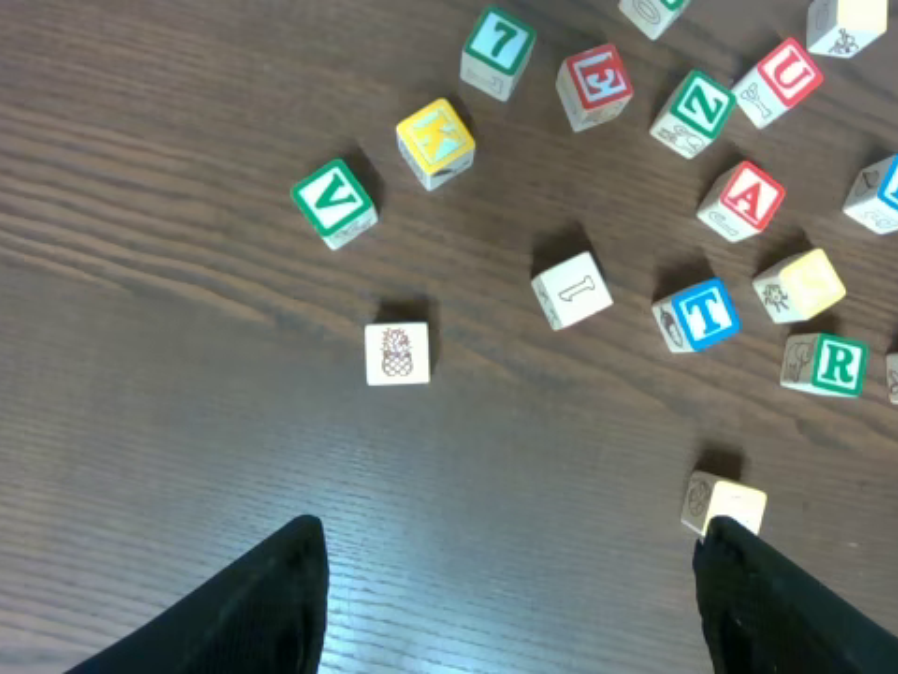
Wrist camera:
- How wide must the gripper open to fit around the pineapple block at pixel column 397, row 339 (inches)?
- 1.1 inches
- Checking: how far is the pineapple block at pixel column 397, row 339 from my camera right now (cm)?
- 29.8 centimeters
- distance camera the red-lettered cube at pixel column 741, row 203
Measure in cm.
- 32.4 centimeters
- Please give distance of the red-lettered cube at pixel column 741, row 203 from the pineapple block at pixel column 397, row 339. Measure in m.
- 0.195 meters
